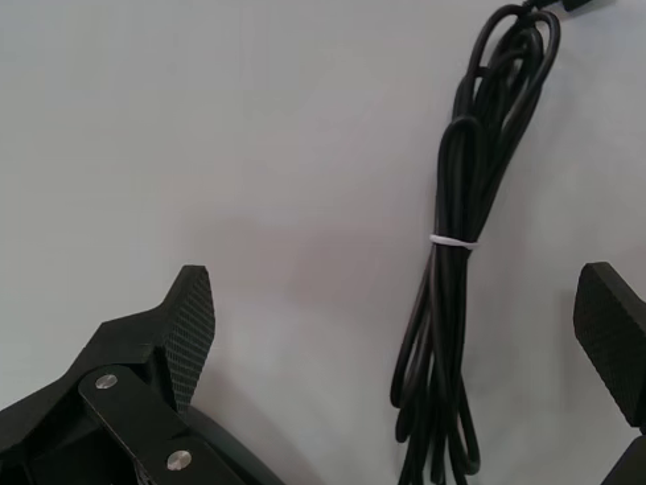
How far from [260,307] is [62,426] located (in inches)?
3.67

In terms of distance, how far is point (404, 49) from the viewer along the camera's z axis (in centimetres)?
18.3

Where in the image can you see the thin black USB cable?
(459, 204)

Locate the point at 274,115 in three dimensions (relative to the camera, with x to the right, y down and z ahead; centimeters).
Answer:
(-1.6, -4.2, 19.3)

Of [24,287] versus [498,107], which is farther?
[24,287]

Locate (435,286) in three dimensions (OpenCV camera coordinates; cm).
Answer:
(3.2, 1.2, 16.3)

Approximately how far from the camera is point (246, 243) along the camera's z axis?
19.4 centimetres

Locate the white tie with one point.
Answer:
(452, 241)

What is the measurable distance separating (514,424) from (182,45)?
0.166m

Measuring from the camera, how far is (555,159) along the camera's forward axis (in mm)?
171

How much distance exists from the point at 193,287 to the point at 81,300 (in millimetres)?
85

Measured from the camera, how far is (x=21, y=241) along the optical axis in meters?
0.216

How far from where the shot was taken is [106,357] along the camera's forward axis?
11.6 centimetres

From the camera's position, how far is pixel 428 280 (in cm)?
16.8

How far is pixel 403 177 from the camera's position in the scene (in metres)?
0.182

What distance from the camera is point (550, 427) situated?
0.170 metres

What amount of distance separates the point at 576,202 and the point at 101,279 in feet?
0.529
